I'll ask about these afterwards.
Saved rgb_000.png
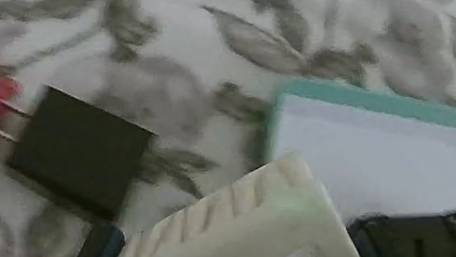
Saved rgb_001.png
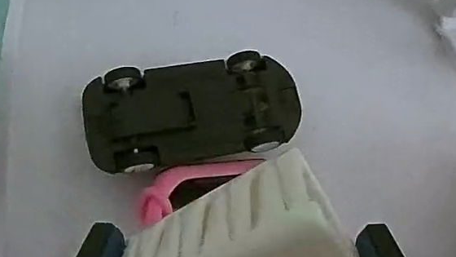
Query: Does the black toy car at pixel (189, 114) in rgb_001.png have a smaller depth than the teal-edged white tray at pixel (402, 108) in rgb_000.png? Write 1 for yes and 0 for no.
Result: 1
